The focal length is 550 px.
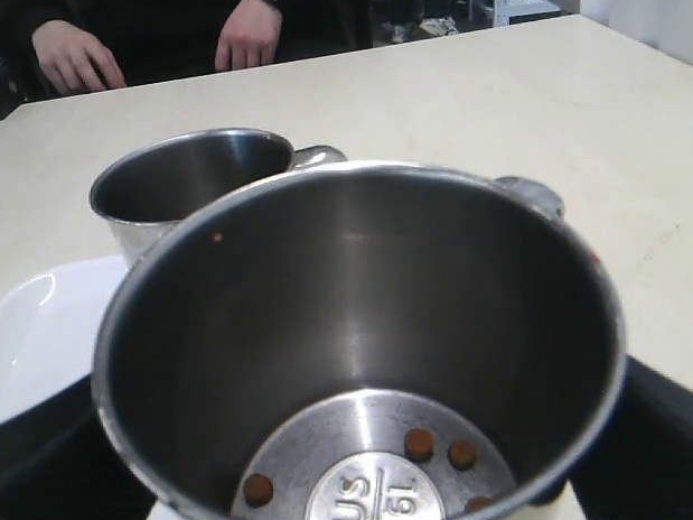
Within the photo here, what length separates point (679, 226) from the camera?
30.6 centimetres

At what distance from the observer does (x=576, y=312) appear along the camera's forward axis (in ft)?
0.33

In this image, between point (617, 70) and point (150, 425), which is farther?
point (617, 70)

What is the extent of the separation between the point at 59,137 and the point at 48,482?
0.51m

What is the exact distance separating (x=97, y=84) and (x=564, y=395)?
0.78 m

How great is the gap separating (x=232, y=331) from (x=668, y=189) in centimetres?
30.8

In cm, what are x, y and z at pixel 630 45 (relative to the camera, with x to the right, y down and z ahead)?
(27.9, -21.1, 53.9)

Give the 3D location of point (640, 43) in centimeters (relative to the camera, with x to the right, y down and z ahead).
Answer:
(28.9, -21.3, 53.8)

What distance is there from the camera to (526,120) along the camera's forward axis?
0.43m

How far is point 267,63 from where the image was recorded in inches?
31.62

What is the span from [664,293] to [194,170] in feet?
0.77

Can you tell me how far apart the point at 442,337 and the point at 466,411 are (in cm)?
2.0

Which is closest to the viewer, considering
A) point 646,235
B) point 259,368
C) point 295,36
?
point 259,368

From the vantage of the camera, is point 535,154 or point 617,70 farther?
point 617,70

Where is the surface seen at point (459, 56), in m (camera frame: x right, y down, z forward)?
(0.118, -0.213, 0.572)

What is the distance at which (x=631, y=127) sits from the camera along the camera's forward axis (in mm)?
403

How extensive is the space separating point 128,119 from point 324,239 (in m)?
0.46

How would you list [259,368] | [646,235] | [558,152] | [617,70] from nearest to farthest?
[259,368] < [646,235] < [558,152] < [617,70]

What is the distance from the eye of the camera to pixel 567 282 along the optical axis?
0.10 metres

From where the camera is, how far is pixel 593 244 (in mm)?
299

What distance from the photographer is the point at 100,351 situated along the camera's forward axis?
94 mm

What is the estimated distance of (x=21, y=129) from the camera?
538 mm

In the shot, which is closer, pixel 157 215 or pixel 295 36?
pixel 157 215
